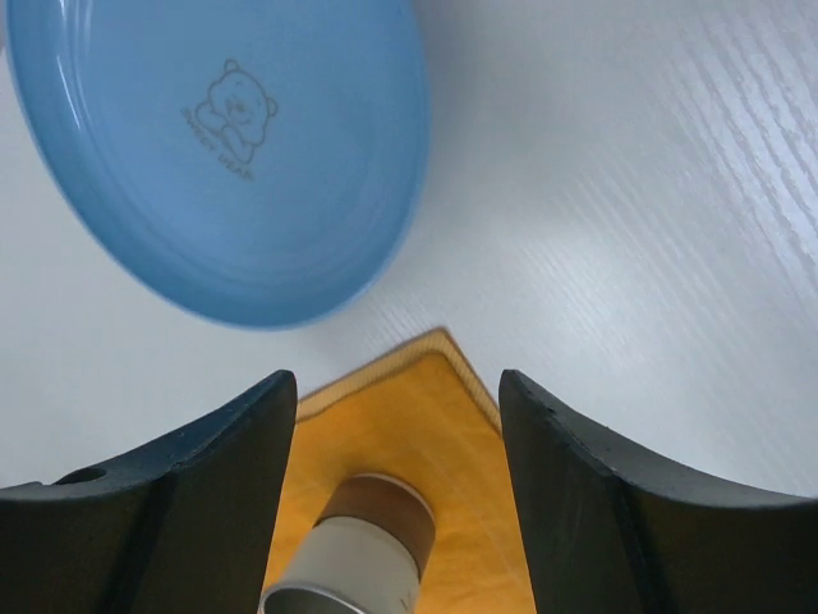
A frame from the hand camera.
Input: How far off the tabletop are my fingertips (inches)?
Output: 4
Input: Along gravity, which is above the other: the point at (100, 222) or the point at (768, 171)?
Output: point at (100, 222)
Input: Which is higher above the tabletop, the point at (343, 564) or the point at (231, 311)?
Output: point at (343, 564)
